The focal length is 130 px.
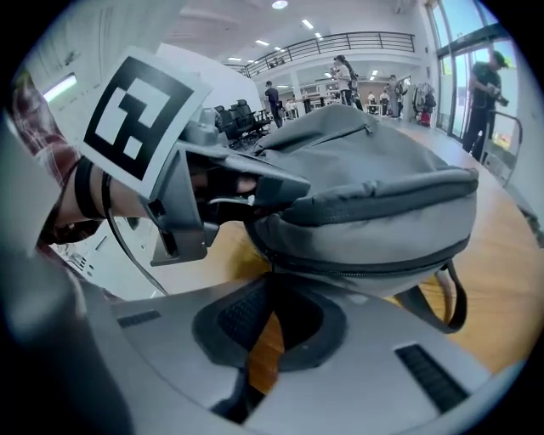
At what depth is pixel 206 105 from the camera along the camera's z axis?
2515mm

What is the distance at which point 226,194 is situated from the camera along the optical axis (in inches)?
4.75
